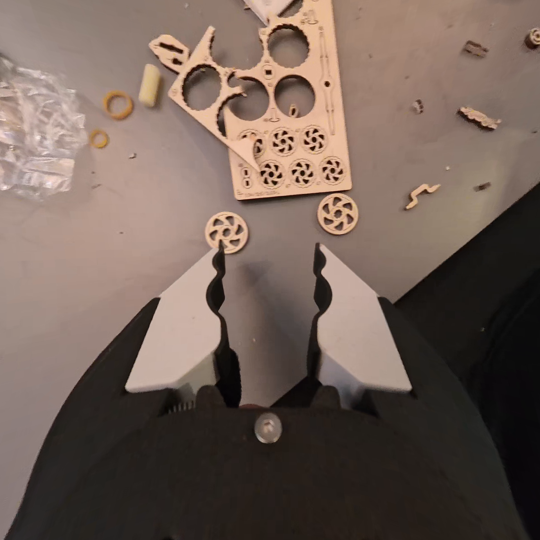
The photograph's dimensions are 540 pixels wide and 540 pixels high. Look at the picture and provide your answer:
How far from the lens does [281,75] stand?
6.64 inches

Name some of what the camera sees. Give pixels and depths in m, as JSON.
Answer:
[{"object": "pale cylinder", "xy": [150, 85], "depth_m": 0.164}, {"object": "plastic bag", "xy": [35, 131], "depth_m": 0.163}, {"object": "part sheet", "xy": [292, 117], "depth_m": 0.173}]

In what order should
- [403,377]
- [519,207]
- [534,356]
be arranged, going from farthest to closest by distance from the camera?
[519,207]
[534,356]
[403,377]

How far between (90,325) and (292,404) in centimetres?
16.7

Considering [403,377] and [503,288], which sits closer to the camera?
[403,377]

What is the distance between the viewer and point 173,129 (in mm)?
173

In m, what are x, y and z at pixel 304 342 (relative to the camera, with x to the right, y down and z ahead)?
(0.027, 0.057, 0.179)

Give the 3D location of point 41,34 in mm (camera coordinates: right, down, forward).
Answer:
(-169, -174, 168)

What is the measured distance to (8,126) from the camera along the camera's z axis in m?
0.161

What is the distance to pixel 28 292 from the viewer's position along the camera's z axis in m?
0.168

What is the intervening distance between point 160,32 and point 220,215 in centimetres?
14.6

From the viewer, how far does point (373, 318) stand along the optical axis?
8.1cm

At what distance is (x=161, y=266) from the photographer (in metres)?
0.173

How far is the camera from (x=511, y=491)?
0.151 meters

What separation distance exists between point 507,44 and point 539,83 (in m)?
0.041

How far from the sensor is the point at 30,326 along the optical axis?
0.553ft

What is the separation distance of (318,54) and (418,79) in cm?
8.3
